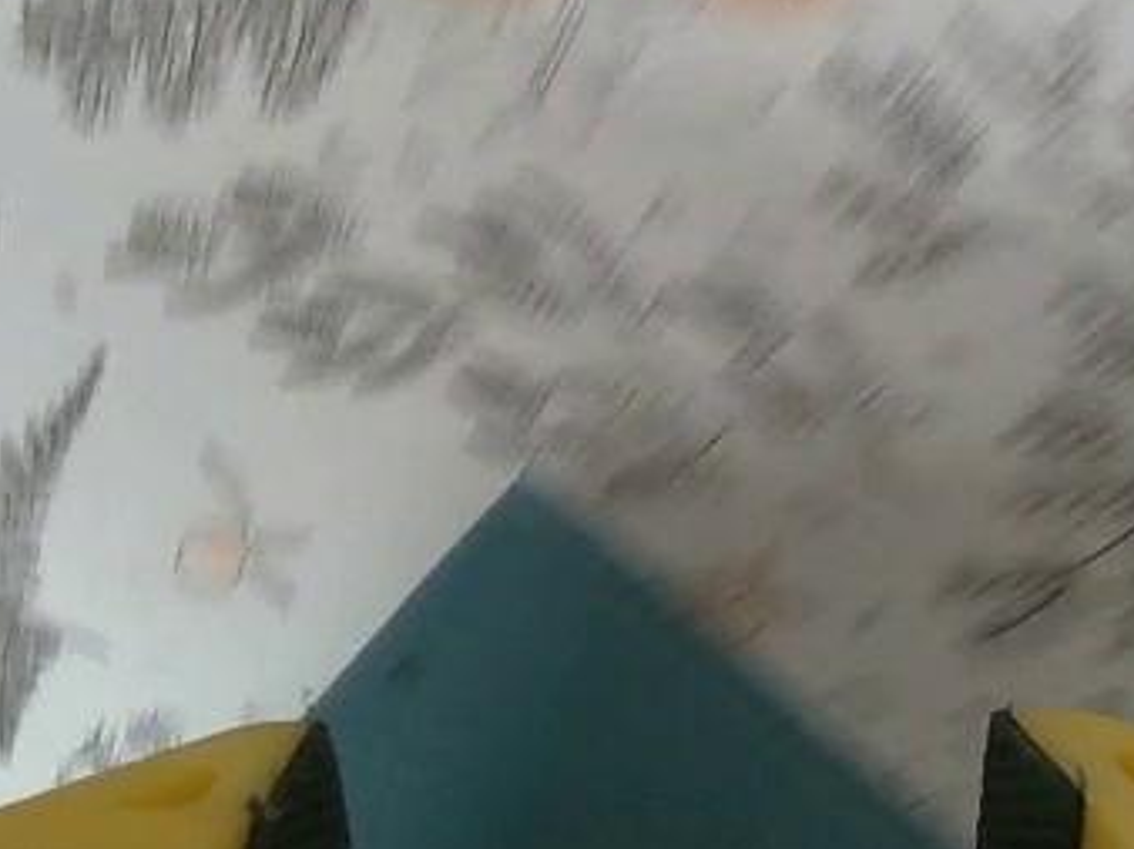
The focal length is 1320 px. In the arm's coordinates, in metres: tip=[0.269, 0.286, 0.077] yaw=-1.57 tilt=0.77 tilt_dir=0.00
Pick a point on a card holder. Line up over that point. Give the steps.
Card holder: at (642, 800)
Where the gripper would land: (661, 758)
Offset right in the picture ≈ -0.002 m
Offset up in the picture ≈ -0.005 m
Picture right, in the arm's axes = (cos(yaw), sin(yaw)) = (cos(-1.57), sin(-1.57)) = (0.001, -1.000)
Picture up, in the arm's axes = (-sin(yaw), cos(yaw)) = (1.000, 0.001)
Move = offset right × picture right + offset up × picture up = -0.002 × (0.001, -1.000) + (-0.005) × (1.000, 0.001) = (-0.005, 0.002) m
New position = tip + move = (0.269, 0.286) + (-0.005, 0.002) = (0.264, 0.288) m
Distance to move = √((-0.005)² + 0.002²) = 0.005 m
Lined up before moving (within 0.02 m)? 0.005 < 0.02, so yes
